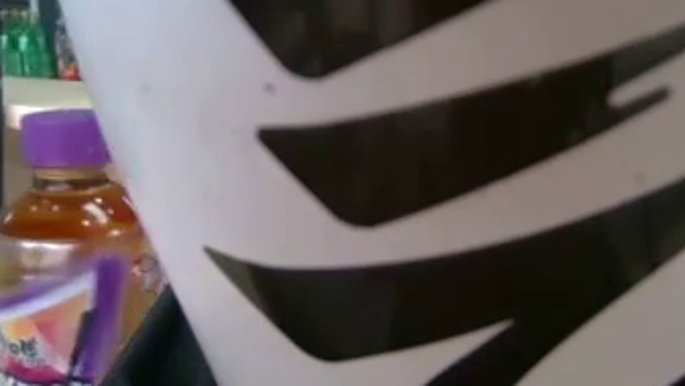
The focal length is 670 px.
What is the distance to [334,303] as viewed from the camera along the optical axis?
2.13 inches

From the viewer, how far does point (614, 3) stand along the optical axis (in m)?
0.04

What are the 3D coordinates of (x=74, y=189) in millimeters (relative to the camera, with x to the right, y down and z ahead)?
(-97, -1, 251)

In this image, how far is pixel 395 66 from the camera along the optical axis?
0.04 metres

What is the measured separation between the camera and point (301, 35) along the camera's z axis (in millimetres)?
42

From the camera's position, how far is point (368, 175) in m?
0.05

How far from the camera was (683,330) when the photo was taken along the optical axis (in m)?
0.05

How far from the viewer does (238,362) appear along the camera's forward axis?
6.6 cm

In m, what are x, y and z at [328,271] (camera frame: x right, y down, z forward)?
(-0.001, 0.006, 0.052)

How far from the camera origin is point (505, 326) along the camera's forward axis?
5.3 centimetres

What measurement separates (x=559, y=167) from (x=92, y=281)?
22.1 cm

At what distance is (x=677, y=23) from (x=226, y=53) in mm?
28

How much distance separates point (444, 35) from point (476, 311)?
0.074 feet

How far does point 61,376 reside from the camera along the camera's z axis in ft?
0.80

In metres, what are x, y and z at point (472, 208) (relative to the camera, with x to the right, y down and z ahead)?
(0.009, 0.001, 0.047)

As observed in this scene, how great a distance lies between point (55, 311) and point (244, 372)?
0.19 m
